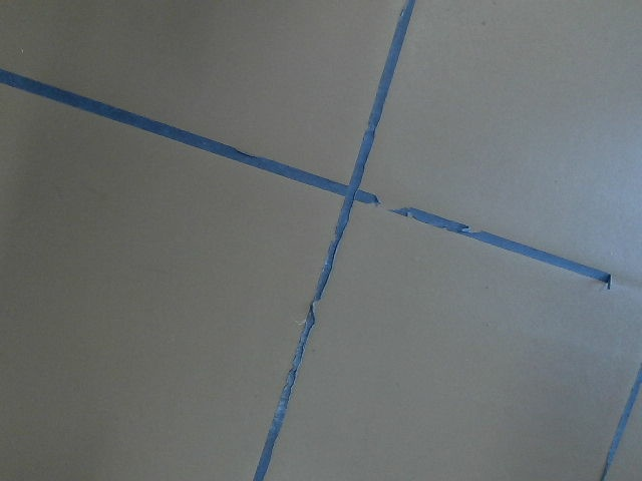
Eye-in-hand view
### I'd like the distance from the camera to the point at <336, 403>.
44.9 cm

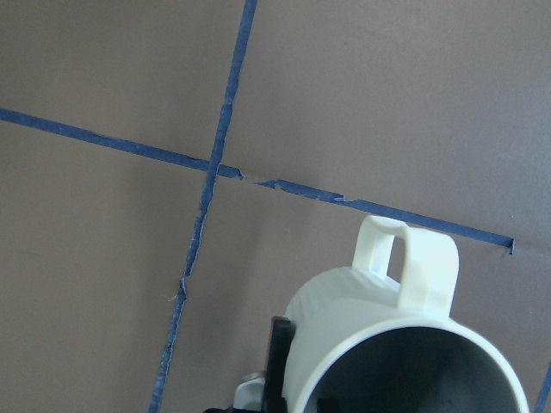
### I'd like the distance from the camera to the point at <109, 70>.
34.5 cm

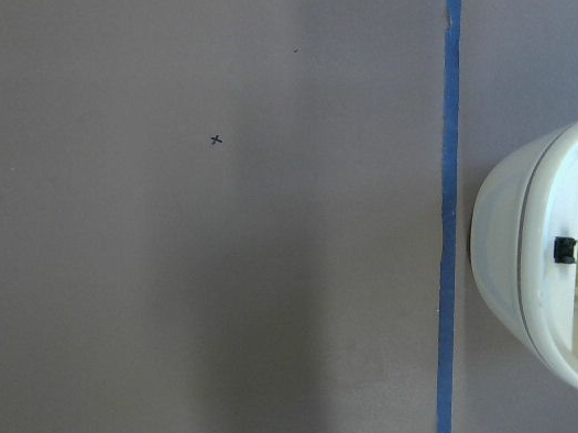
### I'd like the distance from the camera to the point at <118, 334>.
38.7 cm

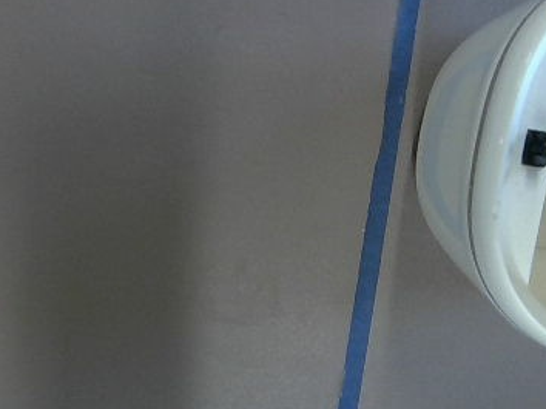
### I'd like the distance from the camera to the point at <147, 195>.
37.0 cm

